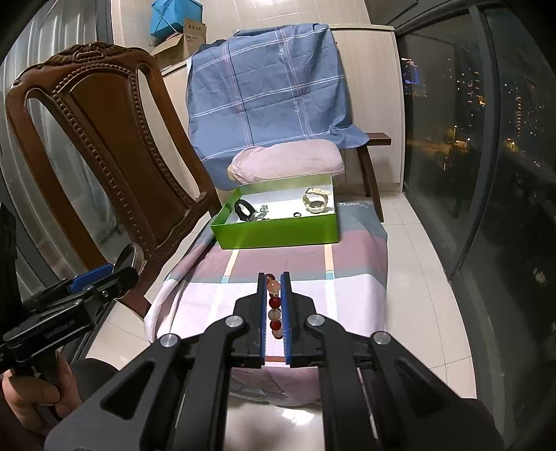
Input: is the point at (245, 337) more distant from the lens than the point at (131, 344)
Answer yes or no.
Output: no
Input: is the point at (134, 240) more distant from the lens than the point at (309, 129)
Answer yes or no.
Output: no
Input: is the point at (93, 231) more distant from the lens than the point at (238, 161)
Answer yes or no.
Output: yes
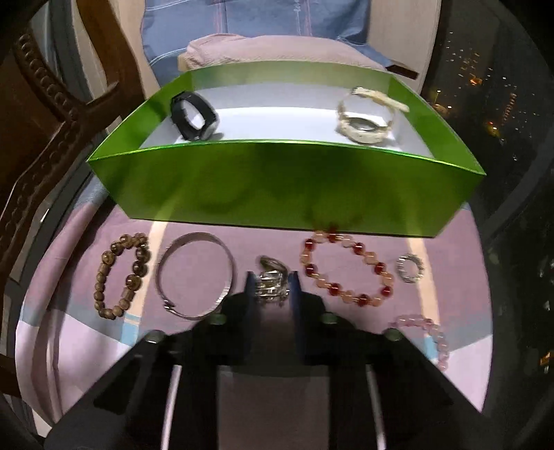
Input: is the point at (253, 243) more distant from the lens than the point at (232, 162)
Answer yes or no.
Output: yes
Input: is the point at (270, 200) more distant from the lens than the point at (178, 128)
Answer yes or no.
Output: no
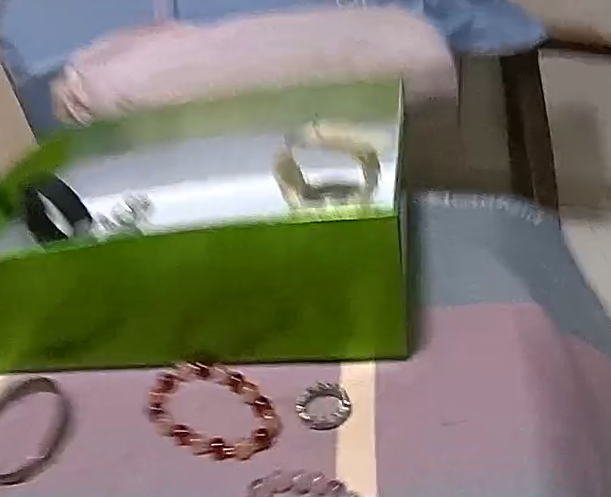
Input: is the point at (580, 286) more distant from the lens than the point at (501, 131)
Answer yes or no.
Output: no
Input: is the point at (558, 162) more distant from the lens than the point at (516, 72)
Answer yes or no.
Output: yes
